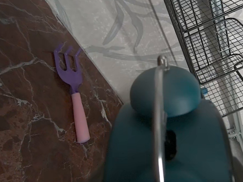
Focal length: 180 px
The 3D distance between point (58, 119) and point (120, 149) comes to 37.2 cm.
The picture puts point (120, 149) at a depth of 8.1 cm.
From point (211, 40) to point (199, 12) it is 9.4 cm.
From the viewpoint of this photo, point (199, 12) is 45.6 cm away.
